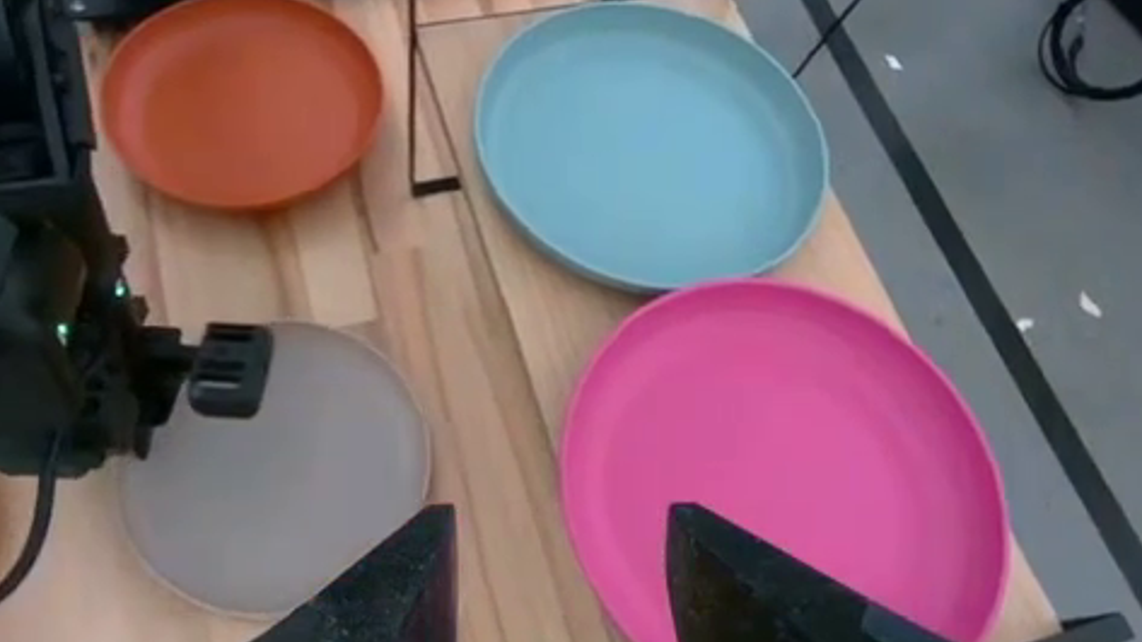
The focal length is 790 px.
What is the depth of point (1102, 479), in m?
1.523
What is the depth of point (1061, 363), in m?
1.621
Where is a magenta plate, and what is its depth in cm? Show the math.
Location: (778, 481)
Opposite edges: (563, 510), (985, 442)
Size in pixels = sqrt((985 - 563)**2 + (510 - 442)**2) = 427 px
True size ~ 19.1 cm
Distance = focal length * true size / size in pixels = 790 * 19.1 / 427 = 35.3 cm
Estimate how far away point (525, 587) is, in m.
0.480
